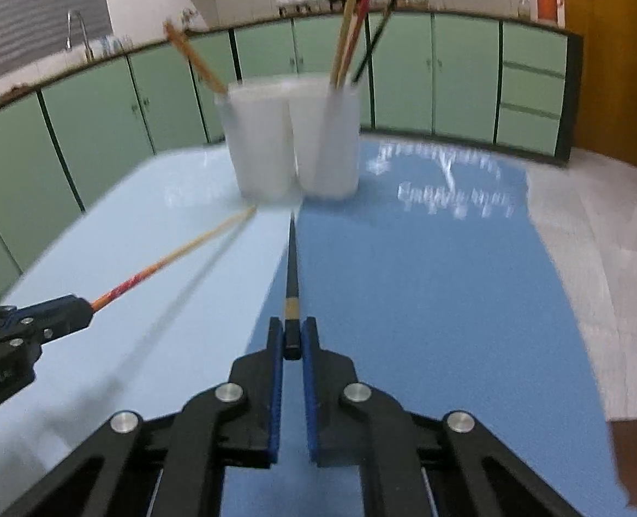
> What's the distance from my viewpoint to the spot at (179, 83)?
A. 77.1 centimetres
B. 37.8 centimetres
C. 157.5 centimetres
C
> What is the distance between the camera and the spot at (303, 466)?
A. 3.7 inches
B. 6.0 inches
B
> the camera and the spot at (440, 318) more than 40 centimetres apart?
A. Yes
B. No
B
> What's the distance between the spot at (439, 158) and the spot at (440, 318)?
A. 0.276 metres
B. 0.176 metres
A
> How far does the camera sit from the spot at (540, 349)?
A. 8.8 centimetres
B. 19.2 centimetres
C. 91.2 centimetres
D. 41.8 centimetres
B
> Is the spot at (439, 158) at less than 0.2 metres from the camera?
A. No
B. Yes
A
